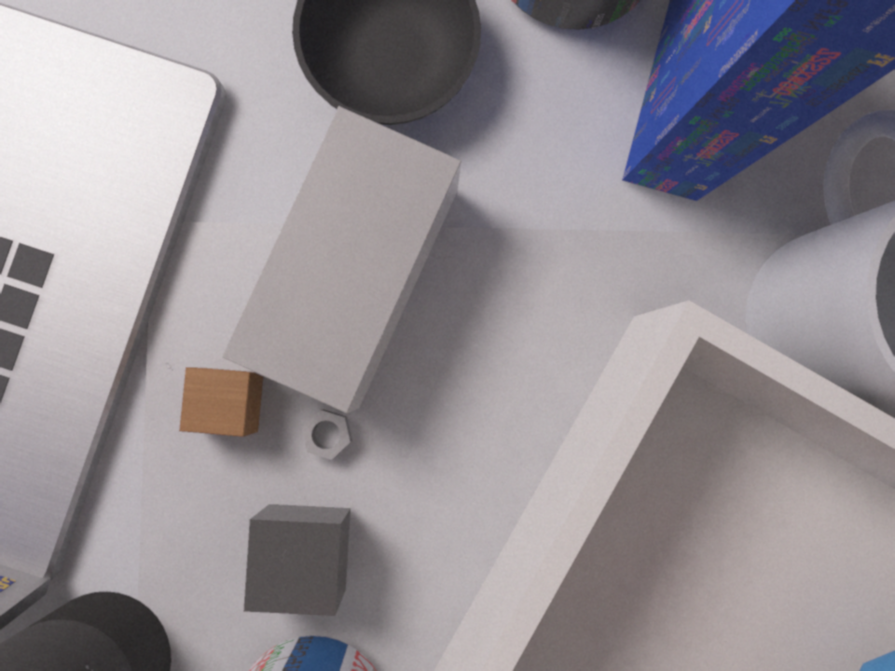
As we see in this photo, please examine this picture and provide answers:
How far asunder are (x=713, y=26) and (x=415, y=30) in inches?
5.70

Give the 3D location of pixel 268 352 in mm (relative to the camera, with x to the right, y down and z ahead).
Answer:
(-70, 7, 296)

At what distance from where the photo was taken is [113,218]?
335 mm

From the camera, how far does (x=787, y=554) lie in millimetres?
341

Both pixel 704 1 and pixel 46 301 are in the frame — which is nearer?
pixel 704 1

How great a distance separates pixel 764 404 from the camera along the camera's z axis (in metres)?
0.324

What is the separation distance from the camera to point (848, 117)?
35.6 centimetres

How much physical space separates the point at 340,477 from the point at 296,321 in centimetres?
8.4

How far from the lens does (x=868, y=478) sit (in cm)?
34.3

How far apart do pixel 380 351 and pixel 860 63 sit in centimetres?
20.1

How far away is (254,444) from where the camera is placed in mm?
342

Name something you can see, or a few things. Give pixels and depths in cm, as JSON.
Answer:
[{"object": "bowl", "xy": [387, 53], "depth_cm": 34.9}, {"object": "cube", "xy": [296, 560], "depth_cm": 30.4}]

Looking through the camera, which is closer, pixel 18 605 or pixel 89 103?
pixel 18 605

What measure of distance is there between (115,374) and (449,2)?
8.70 inches

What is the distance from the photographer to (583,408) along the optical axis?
0.344 m

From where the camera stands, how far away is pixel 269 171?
0.350m

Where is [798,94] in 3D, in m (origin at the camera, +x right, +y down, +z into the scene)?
(0.105, -0.072, 0.228)

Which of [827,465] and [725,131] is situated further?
[827,465]
